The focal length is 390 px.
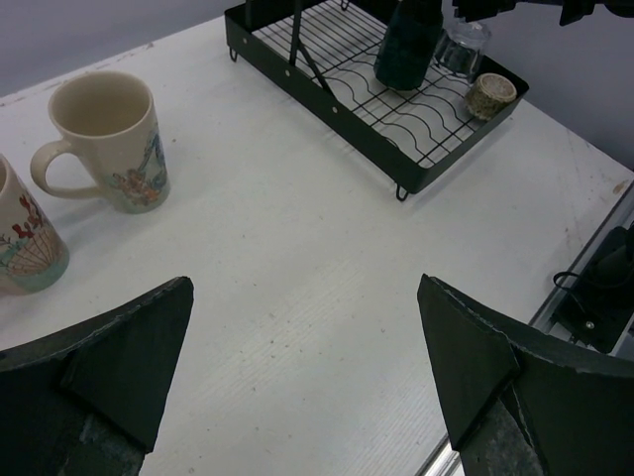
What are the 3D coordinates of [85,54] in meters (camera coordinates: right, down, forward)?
(-0.366, -0.288, 0.588)

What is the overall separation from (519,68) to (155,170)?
0.666 metres

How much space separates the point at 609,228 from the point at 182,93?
65.5 cm

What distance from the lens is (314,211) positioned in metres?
0.498

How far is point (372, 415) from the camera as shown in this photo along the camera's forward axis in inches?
15.10

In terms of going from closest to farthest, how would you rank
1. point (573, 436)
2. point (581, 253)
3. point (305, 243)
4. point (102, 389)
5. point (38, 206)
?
point (573, 436)
point (102, 389)
point (38, 206)
point (305, 243)
point (581, 253)

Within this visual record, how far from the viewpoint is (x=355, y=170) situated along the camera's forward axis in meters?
0.542

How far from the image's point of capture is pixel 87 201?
462 millimetres

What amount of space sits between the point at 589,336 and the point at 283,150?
0.449m

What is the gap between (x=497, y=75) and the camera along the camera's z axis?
590mm

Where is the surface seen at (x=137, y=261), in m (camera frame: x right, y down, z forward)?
(-0.209, 0.023, 0.433)

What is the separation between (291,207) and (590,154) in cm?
51.2

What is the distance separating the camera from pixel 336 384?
394 millimetres

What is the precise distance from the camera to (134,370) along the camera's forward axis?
0.103 meters

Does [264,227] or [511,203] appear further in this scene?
[511,203]

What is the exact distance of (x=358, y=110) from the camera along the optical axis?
58.3 centimetres

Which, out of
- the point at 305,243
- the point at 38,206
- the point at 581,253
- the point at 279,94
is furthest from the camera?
the point at 279,94

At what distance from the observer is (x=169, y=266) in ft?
1.427

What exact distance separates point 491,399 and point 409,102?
1.921ft

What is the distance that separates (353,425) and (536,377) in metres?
0.340

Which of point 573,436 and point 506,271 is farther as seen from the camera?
point 506,271

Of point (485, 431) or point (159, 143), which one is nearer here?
point (485, 431)

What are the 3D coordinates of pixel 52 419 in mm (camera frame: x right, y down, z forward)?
(-52, 34, 73)
